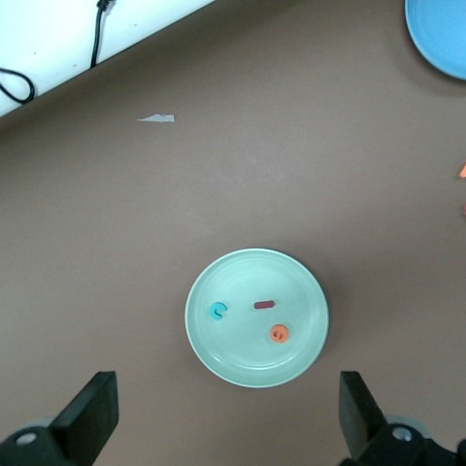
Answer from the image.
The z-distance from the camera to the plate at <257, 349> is 21.2 inches.
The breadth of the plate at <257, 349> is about 7.8 inches.
